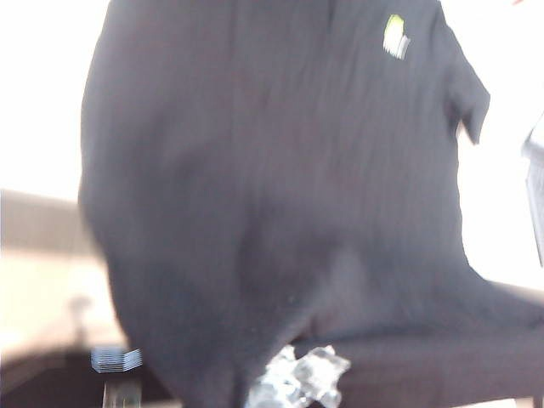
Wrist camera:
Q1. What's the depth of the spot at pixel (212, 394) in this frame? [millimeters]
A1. About 172 mm.

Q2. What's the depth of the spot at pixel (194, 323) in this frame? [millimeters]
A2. About 195 mm.

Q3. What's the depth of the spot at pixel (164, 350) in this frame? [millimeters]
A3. About 182 mm.

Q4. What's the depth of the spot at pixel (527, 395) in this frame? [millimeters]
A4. About 287 mm.

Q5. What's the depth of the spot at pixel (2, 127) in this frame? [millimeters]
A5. About 228 mm.

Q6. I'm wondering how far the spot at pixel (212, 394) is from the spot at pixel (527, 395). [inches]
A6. I get 9.9 in.

